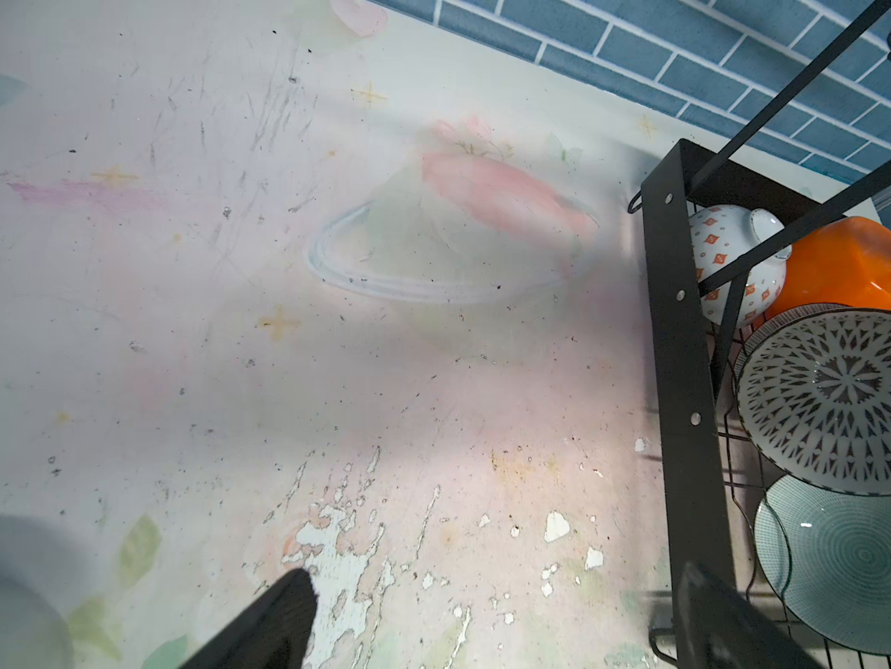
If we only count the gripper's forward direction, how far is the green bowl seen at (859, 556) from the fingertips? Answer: About 13.0 cm
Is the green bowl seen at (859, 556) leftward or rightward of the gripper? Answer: Right
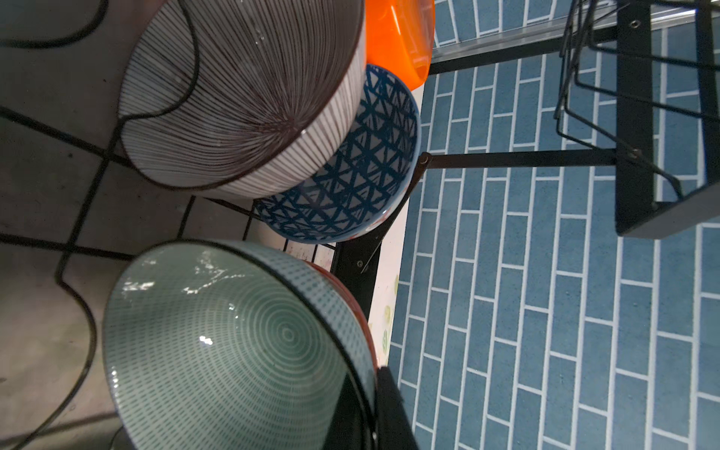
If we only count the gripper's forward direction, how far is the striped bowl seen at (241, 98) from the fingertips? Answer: About 9.6 cm
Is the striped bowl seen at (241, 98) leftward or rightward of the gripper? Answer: Left
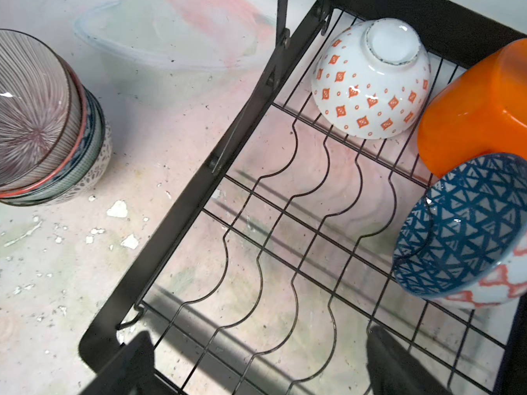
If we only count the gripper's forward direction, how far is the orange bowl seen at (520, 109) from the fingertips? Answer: About 12.7 cm
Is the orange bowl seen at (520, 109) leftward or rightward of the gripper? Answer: Right
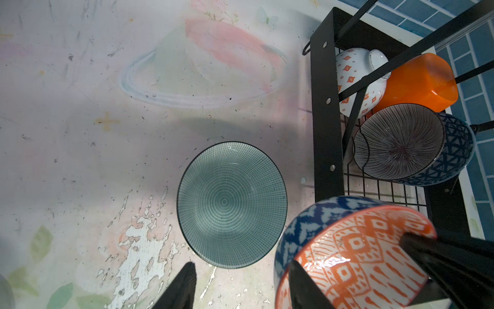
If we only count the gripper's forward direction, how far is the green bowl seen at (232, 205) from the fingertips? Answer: About 11.1 cm
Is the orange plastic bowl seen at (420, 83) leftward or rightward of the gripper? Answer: Right
